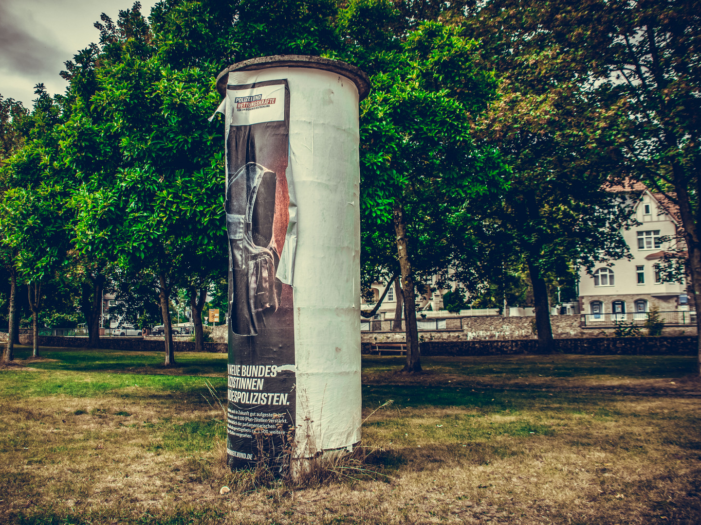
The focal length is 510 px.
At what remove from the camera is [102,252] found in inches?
380

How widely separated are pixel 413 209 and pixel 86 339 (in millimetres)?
31064

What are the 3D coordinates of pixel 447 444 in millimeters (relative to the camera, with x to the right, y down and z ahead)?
(1373, 2589, 7270)

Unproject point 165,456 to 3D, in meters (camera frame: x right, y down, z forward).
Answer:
(-2.35, 2.47, 6.49)

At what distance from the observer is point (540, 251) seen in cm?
2010

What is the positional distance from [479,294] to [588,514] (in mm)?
24076

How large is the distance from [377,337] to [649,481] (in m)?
26.4

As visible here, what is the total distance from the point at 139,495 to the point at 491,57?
1743cm

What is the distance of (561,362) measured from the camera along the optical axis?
20887 mm

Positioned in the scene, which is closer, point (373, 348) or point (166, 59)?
point (166, 59)

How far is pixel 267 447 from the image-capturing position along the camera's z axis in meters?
5.48

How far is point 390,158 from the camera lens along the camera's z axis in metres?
9.75

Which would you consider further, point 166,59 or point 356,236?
point 166,59

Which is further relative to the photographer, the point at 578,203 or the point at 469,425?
the point at 578,203

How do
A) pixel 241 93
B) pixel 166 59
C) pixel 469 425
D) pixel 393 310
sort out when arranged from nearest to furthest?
pixel 241 93, pixel 469 425, pixel 166 59, pixel 393 310

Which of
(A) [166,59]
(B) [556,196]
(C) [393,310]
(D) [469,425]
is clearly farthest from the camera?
(C) [393,310]

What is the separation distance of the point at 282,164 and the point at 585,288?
50.3m

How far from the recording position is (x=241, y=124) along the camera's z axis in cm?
602

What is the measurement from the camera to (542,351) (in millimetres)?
24984

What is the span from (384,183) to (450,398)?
17.9ft

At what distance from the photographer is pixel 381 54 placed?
12612 millimetres

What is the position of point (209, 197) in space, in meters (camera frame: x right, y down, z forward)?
(-2.46, -1.14, 8.91)

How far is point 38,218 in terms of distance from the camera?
35.5 feet
